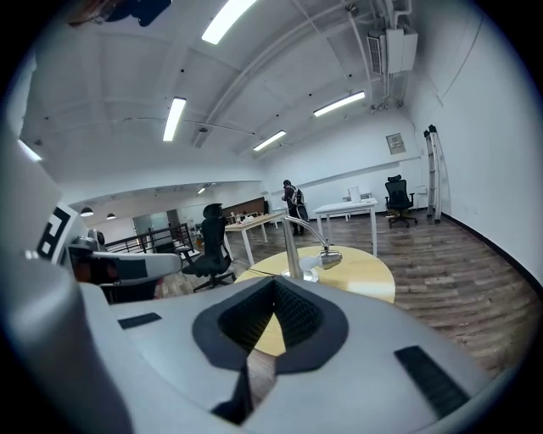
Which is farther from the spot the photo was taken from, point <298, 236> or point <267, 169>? Point <267, 169>
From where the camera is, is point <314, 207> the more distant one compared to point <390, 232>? Yes
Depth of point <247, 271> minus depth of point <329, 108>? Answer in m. About -1.64 metres
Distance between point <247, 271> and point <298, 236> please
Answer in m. About 2.90 metres
